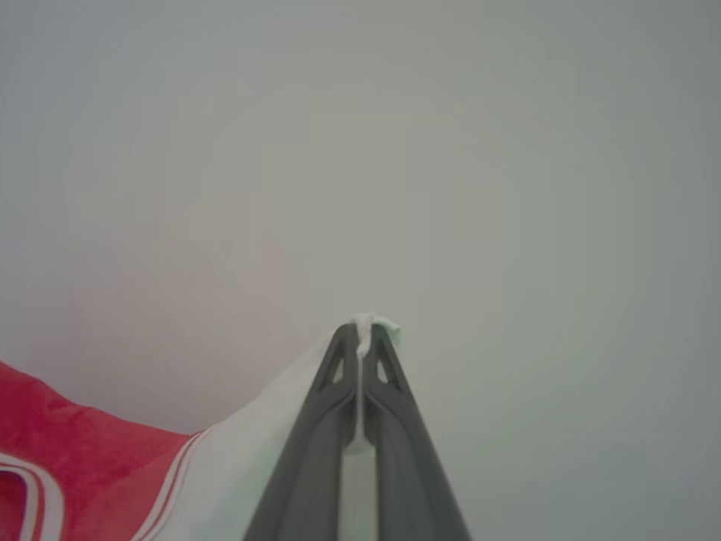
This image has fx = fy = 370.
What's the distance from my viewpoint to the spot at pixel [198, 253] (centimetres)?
26 centimetres.
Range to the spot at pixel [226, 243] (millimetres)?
256 millimetres.
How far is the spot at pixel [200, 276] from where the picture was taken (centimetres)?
27 centimetres.
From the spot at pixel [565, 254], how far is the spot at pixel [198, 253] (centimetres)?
24 centimetres.
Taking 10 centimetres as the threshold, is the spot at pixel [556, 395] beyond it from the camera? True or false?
True.
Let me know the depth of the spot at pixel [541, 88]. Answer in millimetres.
200 millimetres.
